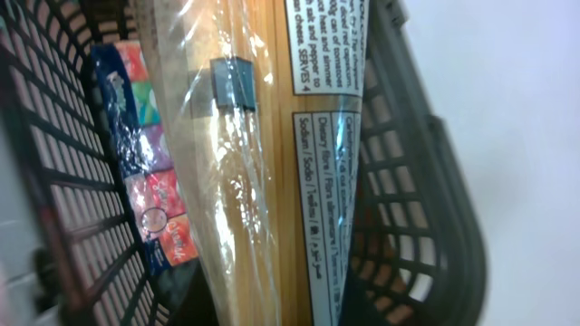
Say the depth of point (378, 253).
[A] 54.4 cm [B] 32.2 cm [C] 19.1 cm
[B] 32.2 cm
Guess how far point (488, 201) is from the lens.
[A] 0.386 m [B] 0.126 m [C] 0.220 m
[A] 0.386 m
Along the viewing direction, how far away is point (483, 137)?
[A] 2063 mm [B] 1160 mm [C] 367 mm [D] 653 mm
[C] 367 mm
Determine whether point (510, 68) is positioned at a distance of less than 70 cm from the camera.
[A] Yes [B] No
[A] Yes
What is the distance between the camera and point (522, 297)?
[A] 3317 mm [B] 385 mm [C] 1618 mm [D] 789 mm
[B] 385 mm
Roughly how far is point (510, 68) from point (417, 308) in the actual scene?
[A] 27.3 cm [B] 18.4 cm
[A] 27.3 cm
